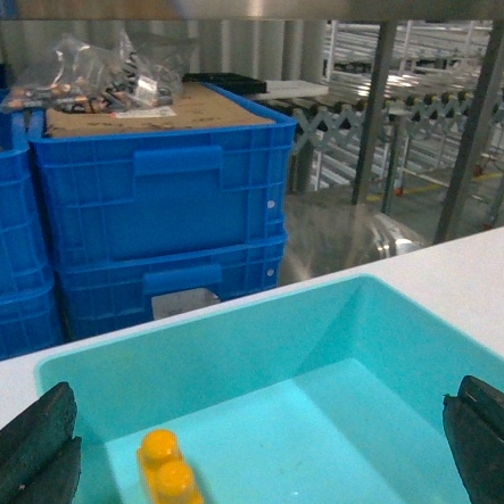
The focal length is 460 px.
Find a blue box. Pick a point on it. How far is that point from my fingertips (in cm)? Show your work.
Where the fingertips would meet: pixel (267, 389), depth ≈ 10.0 cm
Blue box: pixel (137, 196), depth ≈ 54.6 cm
Ahead = object depth - fingertip depth = 54.6 - 10.0 = 44.6 cm
Right of the fingertips ≈ -11.5 cm
Down from the fingertips ≈ -12.9 cm
Distance = √(ahead² + right² + down²) = √(44.6² + (-11.5)² + (-12.9)²) = 47.8 cm
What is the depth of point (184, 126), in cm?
61.8
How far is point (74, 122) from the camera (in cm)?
60.5
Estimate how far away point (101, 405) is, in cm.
37.1
